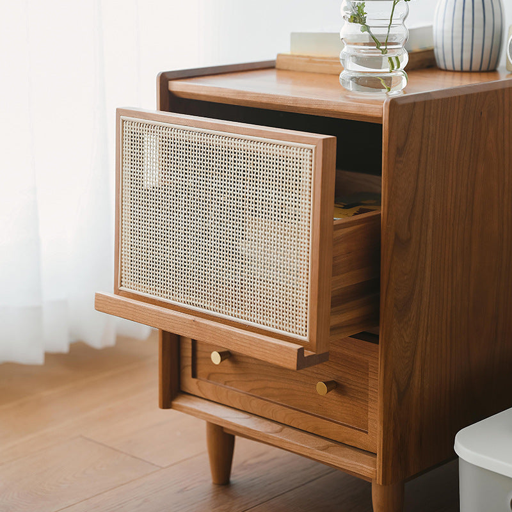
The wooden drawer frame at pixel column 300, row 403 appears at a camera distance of 2.11 meters.
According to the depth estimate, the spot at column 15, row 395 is 2.78 meters from the camera.
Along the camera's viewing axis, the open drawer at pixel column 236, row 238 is 1.92 meters out.
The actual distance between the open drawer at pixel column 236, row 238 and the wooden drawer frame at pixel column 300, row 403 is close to 0.34 meters.
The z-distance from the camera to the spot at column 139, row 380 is 2.89 meters.
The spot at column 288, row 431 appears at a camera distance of 2.11 meters.
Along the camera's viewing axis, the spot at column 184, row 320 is 1.97 meters out.
